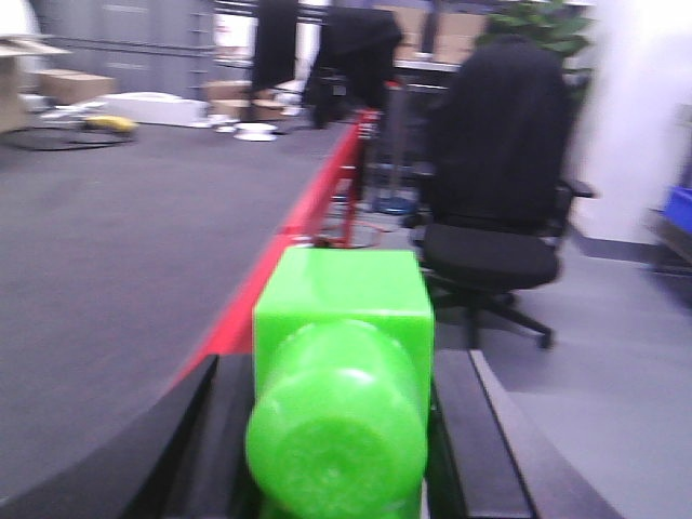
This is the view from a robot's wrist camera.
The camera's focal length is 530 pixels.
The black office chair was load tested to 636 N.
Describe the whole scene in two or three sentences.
A gripper's dark fingers are on either side of a bright green object with a square part and a rounded part. To the left is a wide dark grey surface with a red edge, with boxes and clutter at its far end. A black office chair stands on the grey floor to the right, with a plant behind it.
Which is at a greater distance from the camera, point (136,289) or the green plastic block seen at (343,357)?
Point (136,289).
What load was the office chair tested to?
636 N
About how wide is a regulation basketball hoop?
A regulation basketball hoop is about 46 cm (18 inches) across on the inside.
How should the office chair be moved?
Roll it gently on its wheels.
Point (169,184) and point (258,458): which of them is farther from the lens?
Point (169,184).
I need the actual distance from the green plastic block seen at (343,357) to point (136,289), not the on-screen one. Use centimetres.
65.8cm.
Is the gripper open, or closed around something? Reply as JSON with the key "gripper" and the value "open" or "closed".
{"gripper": "closed"}
